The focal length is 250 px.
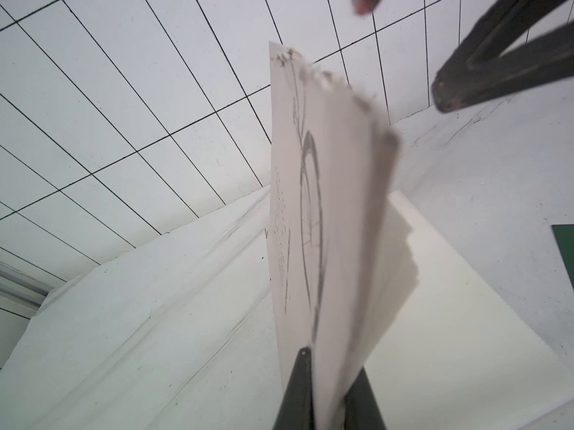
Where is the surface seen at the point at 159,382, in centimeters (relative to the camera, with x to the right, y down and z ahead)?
(-13.2, 16.7, 28.8)

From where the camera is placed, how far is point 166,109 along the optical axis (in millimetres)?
399

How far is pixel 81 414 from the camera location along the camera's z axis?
310 millimetres

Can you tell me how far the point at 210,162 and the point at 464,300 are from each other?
0.411 meters

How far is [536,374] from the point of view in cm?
14.8

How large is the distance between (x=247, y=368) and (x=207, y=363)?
5.2cm

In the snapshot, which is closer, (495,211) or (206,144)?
(495,211)

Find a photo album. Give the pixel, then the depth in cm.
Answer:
(458, 322), 18.9 cm

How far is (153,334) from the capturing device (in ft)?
1.105

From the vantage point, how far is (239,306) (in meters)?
0.301

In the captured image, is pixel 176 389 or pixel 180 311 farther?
pixel 180 311

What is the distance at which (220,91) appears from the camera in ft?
1.284

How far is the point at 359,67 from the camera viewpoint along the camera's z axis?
15.20 inches

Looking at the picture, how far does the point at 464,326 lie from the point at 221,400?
0.741 ft

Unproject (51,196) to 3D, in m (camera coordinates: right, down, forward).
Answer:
(-0.363, -0.027, 0.458)

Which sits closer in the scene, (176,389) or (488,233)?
(488,233)

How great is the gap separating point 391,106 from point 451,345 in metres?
0.376

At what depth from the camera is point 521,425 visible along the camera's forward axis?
0.455ft
